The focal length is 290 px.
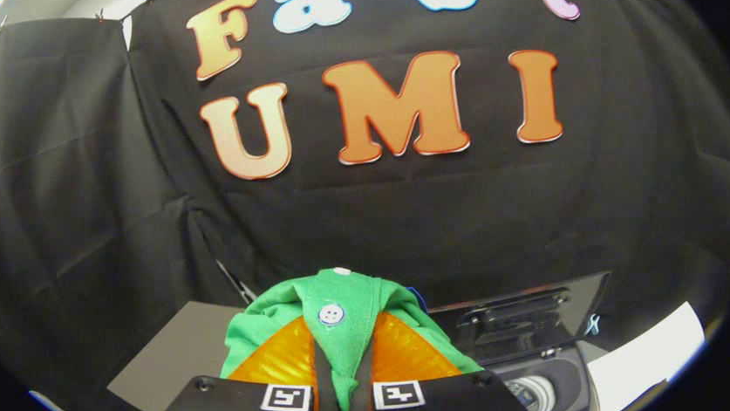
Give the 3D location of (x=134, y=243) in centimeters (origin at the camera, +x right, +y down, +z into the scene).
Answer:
(-83.1, 17.4, 78.5)

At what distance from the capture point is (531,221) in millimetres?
876

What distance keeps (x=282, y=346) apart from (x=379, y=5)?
0.926 metres

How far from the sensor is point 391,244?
0.965 m

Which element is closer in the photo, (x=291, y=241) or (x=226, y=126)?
(x=226, y=126)

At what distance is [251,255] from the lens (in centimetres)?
113.8

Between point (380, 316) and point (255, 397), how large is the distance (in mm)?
79

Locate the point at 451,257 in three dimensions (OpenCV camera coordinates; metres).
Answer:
(0.305, 0.211, 0.961)

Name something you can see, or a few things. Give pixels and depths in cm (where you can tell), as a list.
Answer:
- washing machine (549,387)
- green garment (336,304): 12.9 cm

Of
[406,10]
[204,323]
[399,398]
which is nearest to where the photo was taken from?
[399,398]

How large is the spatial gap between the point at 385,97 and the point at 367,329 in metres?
0.774

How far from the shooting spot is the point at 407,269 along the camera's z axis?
1001 millimetres

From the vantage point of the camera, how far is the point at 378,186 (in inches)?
34.77

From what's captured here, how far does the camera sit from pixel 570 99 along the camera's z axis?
0.691 metres

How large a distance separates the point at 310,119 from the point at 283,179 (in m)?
0.246

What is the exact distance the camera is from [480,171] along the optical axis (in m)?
0.830

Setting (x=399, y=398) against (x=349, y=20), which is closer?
(x=399, y=398)

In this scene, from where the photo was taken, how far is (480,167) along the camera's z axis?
2.708ft
